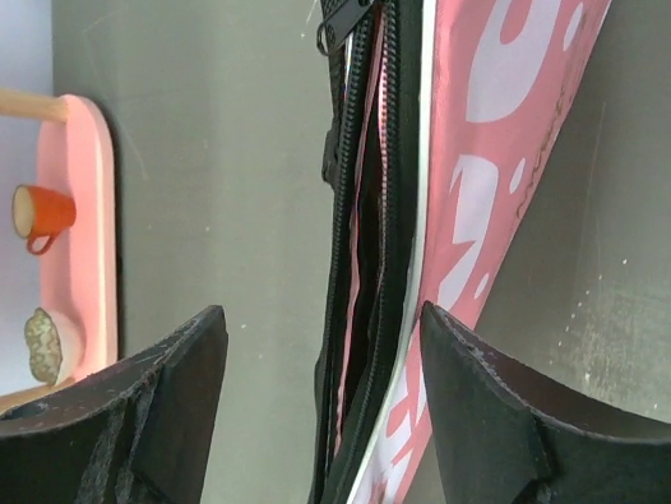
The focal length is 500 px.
The picture puts the surface at 54,273 at a depth of sixty-seven centimetres.
Compared with the surface at 342,283, the surface at 186,40 is farther from the lens by thirty-seven centimetres.
From the viewpoint of this photo, the surface at 290,172 is forty-four centimetres away.
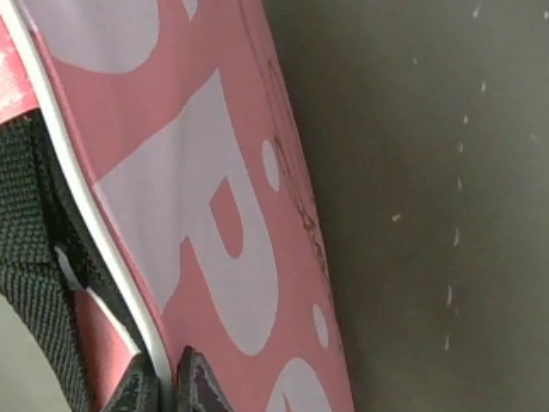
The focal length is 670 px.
The picture puts the surface at 536,16 at a depth of twenty-six centimetres.
From the viewpoint of this photo, the surface at 179,271 is fifteen centimetres away.
